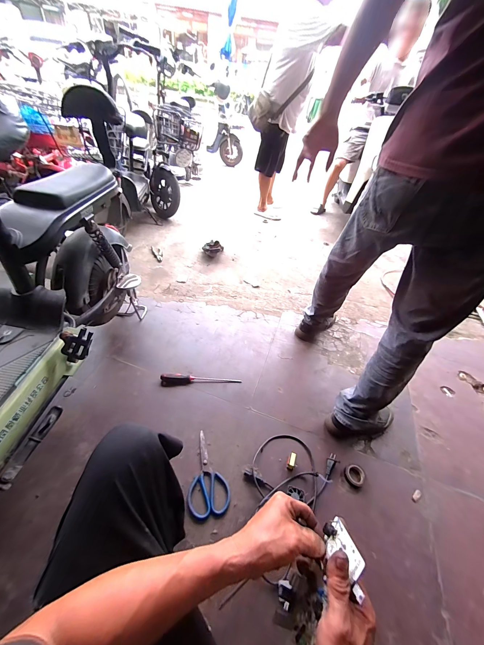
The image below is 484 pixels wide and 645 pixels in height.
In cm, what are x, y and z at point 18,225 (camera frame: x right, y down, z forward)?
(-52.5, -22.9, 57.8)

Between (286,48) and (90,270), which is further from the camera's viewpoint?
(286,48)

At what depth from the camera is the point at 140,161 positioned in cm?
200.9

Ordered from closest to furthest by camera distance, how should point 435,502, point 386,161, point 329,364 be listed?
point 386,161 → point 435,502 → point 329,364

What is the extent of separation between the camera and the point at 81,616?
0.791 feet

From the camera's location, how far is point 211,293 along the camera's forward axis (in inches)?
52.64

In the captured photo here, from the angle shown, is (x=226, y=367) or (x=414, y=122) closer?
(x=414, y=122)

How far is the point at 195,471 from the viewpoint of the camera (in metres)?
0.726

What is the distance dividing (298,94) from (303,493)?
2.355 meters

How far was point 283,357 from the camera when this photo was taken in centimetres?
106.5

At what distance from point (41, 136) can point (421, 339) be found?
7.101ft

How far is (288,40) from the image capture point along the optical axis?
1486mm

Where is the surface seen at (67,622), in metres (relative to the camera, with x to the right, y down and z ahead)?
(-0.168, 0.288, 0.237)

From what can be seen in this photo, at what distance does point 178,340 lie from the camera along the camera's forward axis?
1.064 m

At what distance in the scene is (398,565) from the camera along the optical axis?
24.38 inches

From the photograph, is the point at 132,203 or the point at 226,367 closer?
the point at 226,367

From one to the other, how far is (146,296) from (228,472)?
2.924ft

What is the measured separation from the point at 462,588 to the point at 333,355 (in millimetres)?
726

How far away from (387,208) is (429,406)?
82.1cm

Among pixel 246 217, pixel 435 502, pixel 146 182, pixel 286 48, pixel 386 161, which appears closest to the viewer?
pixel 386 161

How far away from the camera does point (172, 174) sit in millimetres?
1946

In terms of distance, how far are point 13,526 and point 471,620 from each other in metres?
1.107

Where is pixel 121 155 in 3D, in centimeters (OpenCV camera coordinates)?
(-86.3, -119.8, 176.8)
